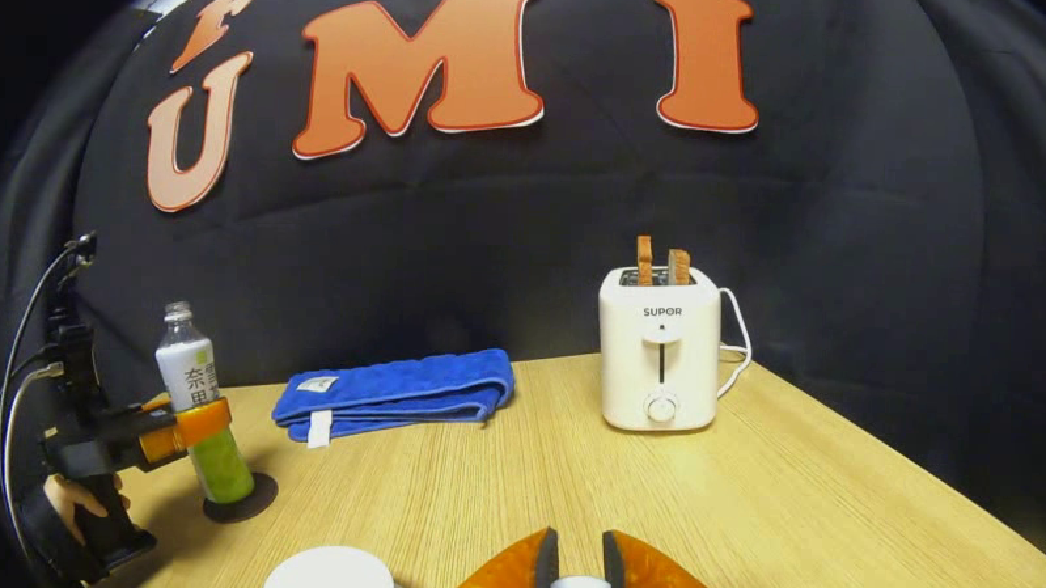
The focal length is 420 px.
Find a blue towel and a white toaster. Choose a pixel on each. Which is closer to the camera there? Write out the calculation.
Blue towel: pixel (440, 386), depth ≈ 54.4 cm
White toaster: pixel (660, 321), depth ≈ 40.4 cm
Compare the depths: 40.4 < 54.4
Closer: white toaster
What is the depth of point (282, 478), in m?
0.37
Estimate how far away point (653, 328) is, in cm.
40.7
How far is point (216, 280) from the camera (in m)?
0.52
